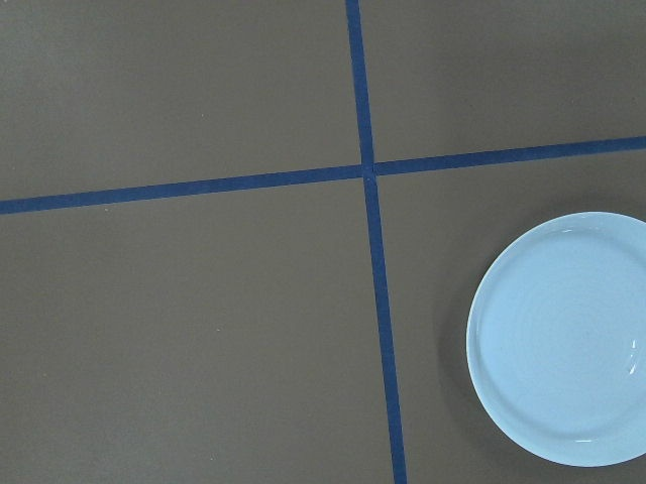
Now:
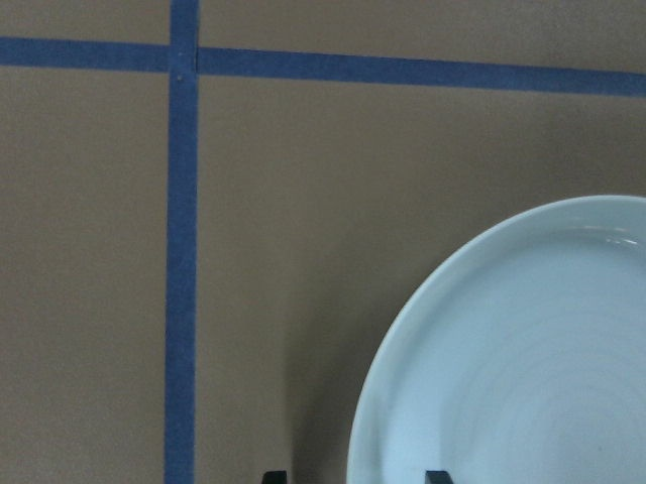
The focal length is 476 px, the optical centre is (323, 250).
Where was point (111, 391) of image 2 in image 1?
[352, 329]
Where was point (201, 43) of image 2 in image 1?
[375, 161]
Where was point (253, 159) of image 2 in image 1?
[406, 212]
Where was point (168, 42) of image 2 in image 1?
[360, 163]
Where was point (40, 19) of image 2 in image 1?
[300, 159]
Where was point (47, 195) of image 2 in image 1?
[313, 241]
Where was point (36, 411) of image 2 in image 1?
[320, 341]
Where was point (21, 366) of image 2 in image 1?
[311, 321]
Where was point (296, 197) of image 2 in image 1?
[429, 228]
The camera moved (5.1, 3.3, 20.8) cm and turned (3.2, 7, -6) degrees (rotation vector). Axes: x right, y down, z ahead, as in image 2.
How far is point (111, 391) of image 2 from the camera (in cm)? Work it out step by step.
In image 1: (352, 329)
Lens distortion: small
Corrected for the turn = (352, 329) rotated by (-3.2, -7, 6) degrees = (284, 356)
Disparity in x = 284 - 111 = 173 px
Pixels from centre = 284 - 323 = -39 px
Depth = (focal length × move right - pixels from centre × move ahead) / disparity = (476 × 5.1 - (-39) × 20.8) / 173 = (2427.6 - (-811.2)) / 173 = 3238.8 / 173 = 18.7 cm
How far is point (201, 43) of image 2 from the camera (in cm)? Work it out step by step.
In image 1: (375, 161)
Lens distortion: small
Corrected for the turn = (375, 161) rotated by (-3.2, -7, 6) degrees = (324, 192)
Disparity in y = 192 - 43 = 149 px
Pixels from centre = 192 - 250 = -58 px
Depth = (focal length × move down - pixels from centre × move ahead) / disparity = (476 × 3.3 - (-58) × 20.8) / 149 = (1570.8 - (-1206.4)) / 149 = 2777.2 / 149 = 18.6 cm
